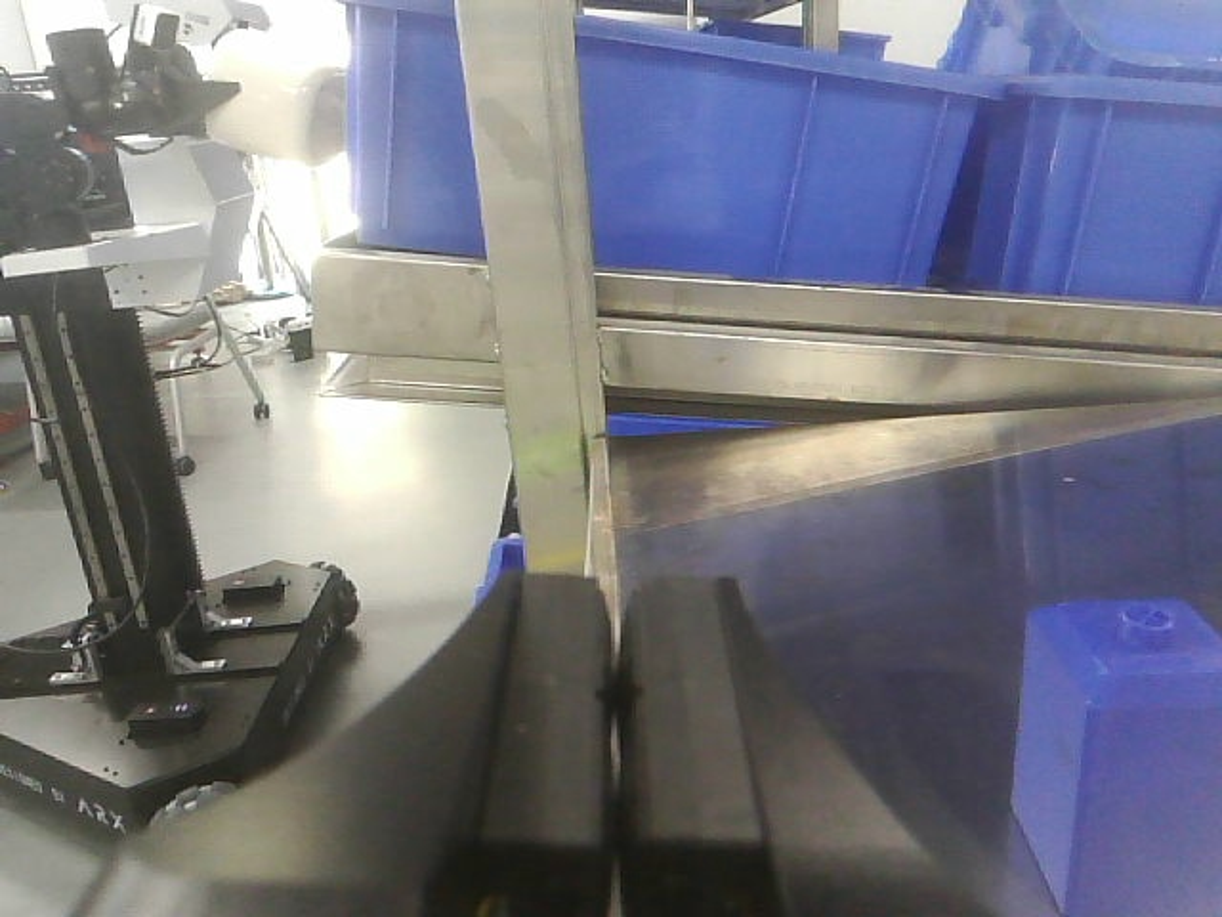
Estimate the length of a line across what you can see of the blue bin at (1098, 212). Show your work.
Actual span ≈ 14.5 cm
Opposite edges: (1093, 297), (1108, 78)
Span in the image = √((1108 − 1093)² + (297 − 78)²) = 220 px
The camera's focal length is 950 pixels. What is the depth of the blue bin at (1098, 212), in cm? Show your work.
Distance = focal length × actual span / span in the image = 950 × 14.5 / 220 = 62.6 cm
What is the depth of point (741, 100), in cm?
65.6
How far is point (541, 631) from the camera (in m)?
0.10
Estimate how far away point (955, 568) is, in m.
0.42
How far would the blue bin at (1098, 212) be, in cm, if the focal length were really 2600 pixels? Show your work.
Distance = focal length × actual span / span in the image = 2600 × 14.5 / 220 = 171.4 cm
